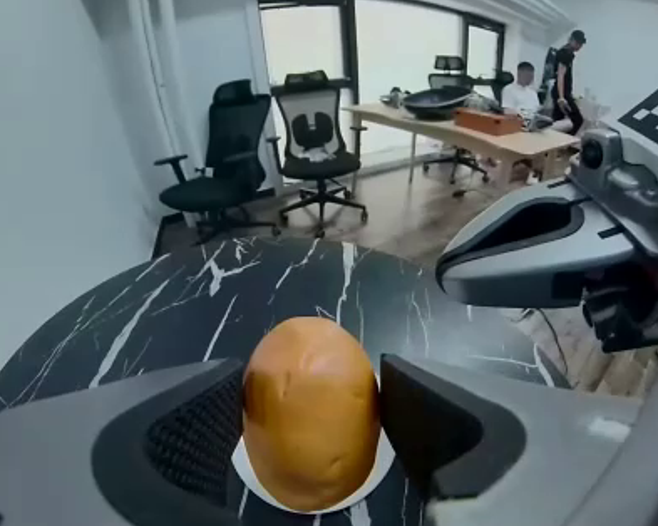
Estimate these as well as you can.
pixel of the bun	310,411
